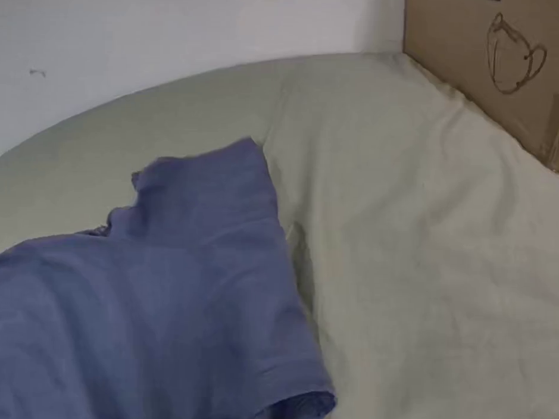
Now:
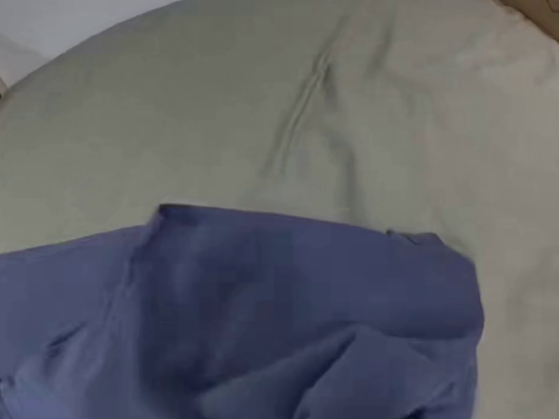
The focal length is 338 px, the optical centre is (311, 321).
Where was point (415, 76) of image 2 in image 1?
[343, 268]
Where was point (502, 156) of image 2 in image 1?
[451, 409]
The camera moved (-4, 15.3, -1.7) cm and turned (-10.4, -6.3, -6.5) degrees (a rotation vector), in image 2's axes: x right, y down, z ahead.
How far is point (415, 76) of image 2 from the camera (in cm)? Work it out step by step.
Same point in image 1: (343, 268)
Lens distortion: too large to triangulate
Depth ≈ 25.9 cm
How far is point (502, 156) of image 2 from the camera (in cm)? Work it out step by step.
Same point in image 1: (451, 409)
Lens distortion: too large to triangulate
Depth ≈ 20.7 cm
